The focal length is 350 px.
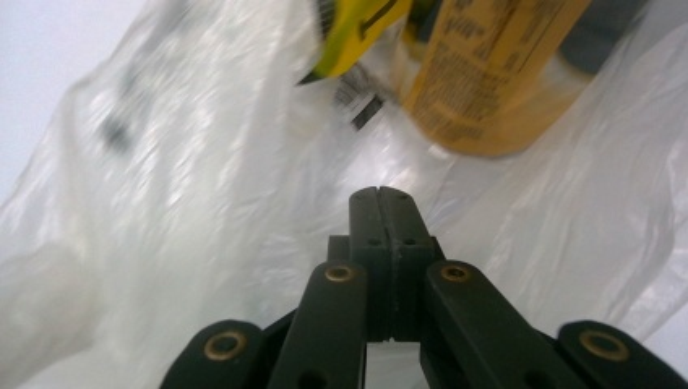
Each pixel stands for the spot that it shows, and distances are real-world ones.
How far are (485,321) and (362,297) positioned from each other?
2.1 cm

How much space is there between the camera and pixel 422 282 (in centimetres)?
7.6

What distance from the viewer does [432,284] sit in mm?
67

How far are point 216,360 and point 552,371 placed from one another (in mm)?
49

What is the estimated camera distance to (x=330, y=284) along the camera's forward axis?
68 millimetres

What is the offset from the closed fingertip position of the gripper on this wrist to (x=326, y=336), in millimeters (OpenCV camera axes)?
(-12, 16, -56)

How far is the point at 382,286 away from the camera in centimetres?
7.7

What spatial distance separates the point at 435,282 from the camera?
6.7cm

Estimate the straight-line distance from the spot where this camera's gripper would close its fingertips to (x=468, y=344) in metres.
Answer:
0.06

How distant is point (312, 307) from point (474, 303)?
0.093ft

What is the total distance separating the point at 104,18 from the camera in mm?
159

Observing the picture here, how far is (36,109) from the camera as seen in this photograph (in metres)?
0.16

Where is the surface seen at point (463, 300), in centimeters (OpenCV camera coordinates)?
(2.1, 1.9, 6.2)

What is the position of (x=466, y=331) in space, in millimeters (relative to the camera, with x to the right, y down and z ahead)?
(19, 22, 55)

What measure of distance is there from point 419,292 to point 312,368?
0.03 metres

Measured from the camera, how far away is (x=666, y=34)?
0.459 ft

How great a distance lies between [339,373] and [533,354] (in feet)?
0.09

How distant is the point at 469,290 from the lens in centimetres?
6.5

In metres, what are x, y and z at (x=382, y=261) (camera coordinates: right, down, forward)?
(0.008, 0.015, 0.077)

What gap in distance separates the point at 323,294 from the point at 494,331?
30 mm
